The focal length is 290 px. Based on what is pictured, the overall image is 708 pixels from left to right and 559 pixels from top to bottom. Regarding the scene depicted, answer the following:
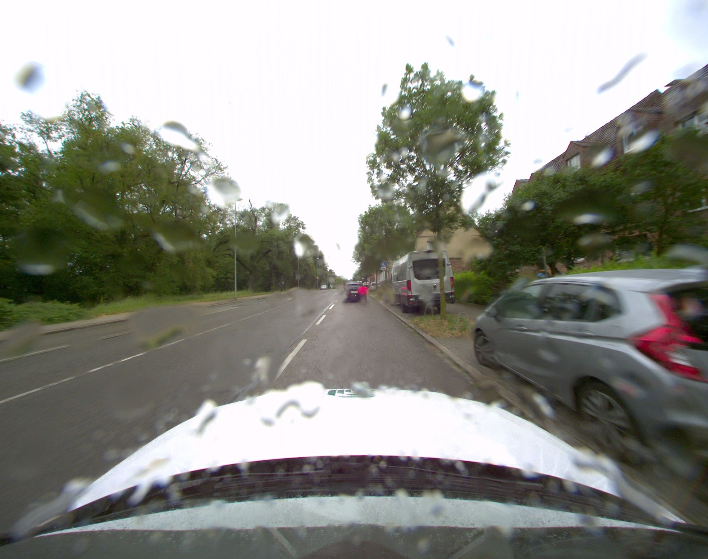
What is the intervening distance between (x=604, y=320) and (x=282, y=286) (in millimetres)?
63298

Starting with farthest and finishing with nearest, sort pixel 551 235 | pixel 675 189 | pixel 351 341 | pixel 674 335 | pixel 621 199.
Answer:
1. pixel 551 235
2. pixel 621 199
3. pixel 675 189
4. pixel 351 341
5. pixel 674 335

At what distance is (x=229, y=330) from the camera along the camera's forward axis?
364 inches

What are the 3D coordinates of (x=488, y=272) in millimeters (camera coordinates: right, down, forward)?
(5935, -287, 13019)

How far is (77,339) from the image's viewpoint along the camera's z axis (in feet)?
29.0

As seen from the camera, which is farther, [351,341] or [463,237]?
[463,237]

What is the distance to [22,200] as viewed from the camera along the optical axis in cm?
1714

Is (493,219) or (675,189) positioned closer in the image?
(675,189)

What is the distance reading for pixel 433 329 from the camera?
27.7 feet

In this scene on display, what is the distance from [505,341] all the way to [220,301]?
86.1 feet

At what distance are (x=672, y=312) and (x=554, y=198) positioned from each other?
33.2 ft

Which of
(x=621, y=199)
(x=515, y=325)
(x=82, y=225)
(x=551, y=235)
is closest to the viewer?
(x=515, y=325)

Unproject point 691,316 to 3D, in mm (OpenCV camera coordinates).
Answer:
(2514, 272, 2231)

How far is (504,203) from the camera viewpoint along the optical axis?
12.2 m

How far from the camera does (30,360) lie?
6130 millimetres

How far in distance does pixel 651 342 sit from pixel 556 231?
423 inches

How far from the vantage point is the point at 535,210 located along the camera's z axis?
11080 millimetres

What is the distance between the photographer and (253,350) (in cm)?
641

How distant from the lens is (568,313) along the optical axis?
3267 mm

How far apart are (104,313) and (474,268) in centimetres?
1937

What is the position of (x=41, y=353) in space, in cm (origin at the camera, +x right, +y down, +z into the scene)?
(-753, 176, 680)

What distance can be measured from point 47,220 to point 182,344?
99.0ft

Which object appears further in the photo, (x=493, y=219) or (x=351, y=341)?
(x=493, y=219)
